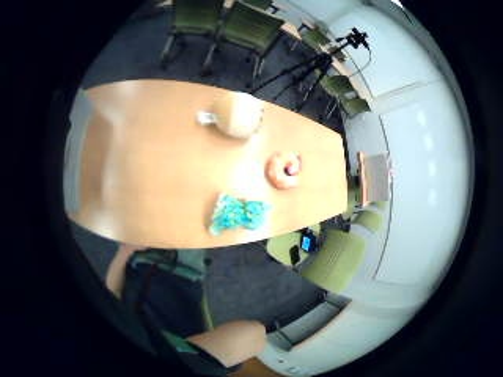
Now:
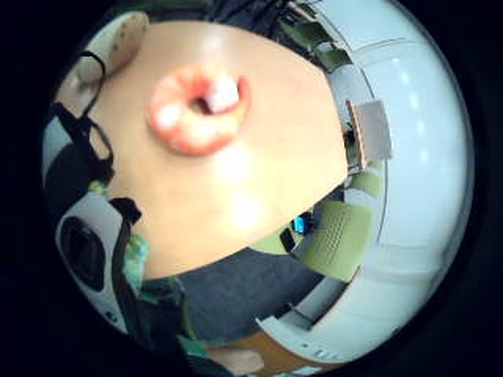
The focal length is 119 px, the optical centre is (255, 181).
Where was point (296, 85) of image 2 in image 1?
[321, 153]
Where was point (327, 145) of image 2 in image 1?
[333, 189]
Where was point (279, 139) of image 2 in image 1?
[307, 186]
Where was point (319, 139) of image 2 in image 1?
[328, 186]
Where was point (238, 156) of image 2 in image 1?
[291, 192]
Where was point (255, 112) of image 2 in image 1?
[300, 172]
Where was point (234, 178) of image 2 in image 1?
[289, 200]
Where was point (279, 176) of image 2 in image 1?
[304, 203]
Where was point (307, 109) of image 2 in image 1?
[324, 168]
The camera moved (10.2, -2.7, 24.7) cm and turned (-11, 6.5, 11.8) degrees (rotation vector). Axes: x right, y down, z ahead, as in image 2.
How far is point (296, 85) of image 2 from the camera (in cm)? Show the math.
Match in image 1: (321, 153)
Lens distortion: too large to triangulate
Depth ≈ 24.6 cm
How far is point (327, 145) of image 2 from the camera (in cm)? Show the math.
Match in image 1: (333, 189)
Lens distortion: too large to triangulate
Depth ≈ 32.2 cm
